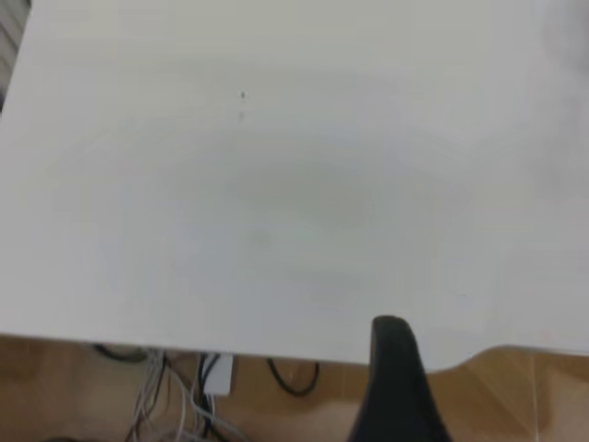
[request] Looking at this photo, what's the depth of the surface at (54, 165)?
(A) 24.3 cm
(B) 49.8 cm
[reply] B
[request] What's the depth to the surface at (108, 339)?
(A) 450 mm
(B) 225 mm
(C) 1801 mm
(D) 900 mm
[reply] A
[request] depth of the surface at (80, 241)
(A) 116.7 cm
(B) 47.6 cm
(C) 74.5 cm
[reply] B
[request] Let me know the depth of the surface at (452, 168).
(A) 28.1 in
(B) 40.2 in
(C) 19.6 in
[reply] C
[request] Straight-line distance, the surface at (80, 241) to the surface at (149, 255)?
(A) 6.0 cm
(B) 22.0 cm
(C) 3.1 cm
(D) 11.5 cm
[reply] A
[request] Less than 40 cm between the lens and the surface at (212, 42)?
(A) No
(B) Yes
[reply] A
